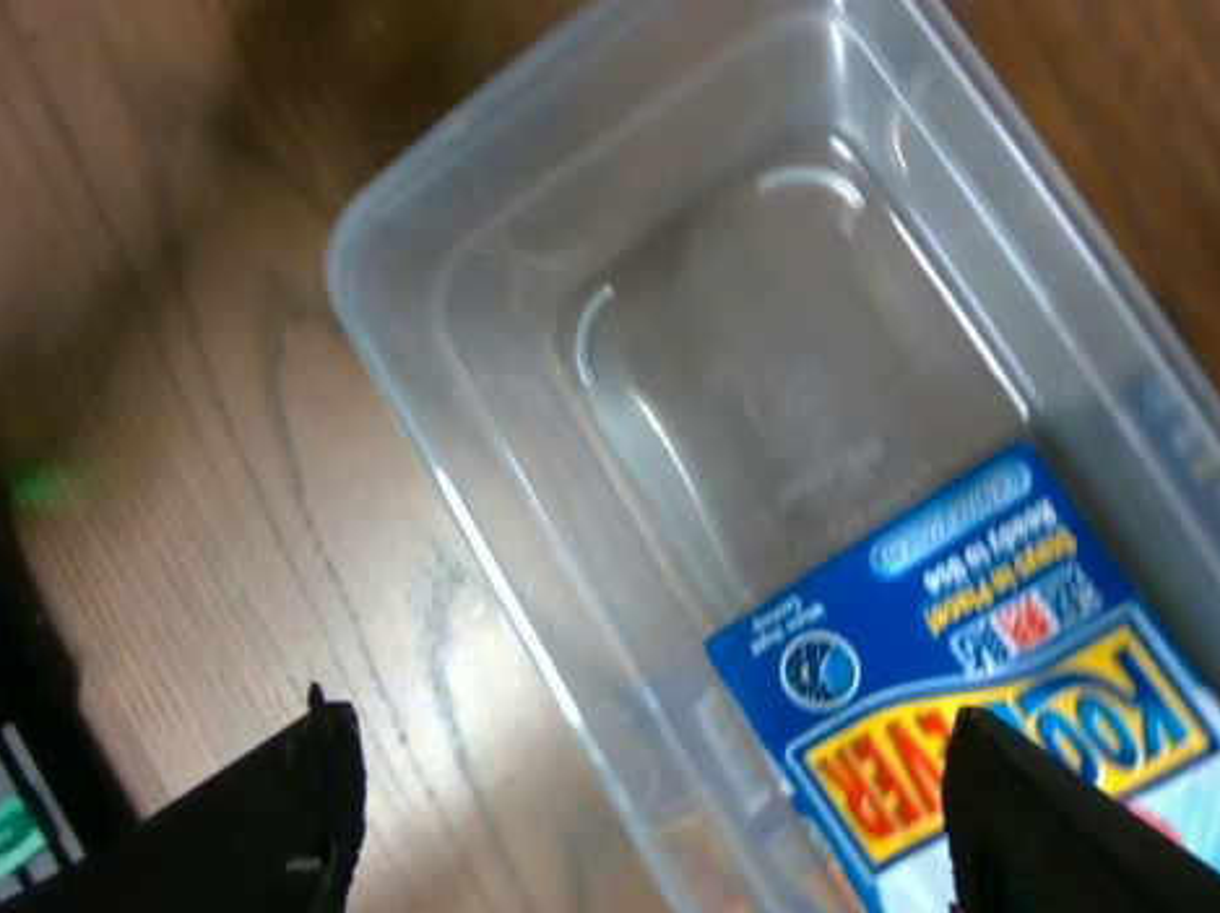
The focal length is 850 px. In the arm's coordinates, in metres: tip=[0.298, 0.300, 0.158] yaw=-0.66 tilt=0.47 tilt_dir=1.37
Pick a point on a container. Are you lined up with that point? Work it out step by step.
Container: at (732, 282)
Going straight down, the gripper lands at: (778, 575)
Error right in the image: about -0.014 m
Error up in the image: about 0.090 m
Image right, in the arm's axes = (cos(yaw), sin(yaw)) = (cos(-0.66), sin(-0.66)) = (0.790, -0.613)
Image up, in the arm's axes = (-sin(yaw), cos(yaw)) = (0.613, 0.790)
Move = error right * image right + error up * image up = -0.014 * (0.790, -0.613) + 0.090 * (0.613, 0.790) = (0.044, 0.080) m
Goal = tip + move = (0.298, 0.300) + (0.044, 0.080) = (0.342, 0.380) m
Distance to move = sqrt(0.044^2 + 0.080^2) = 0.091 m
Lined up (within 0.02 m)? 0.091 >= 0.02, so no
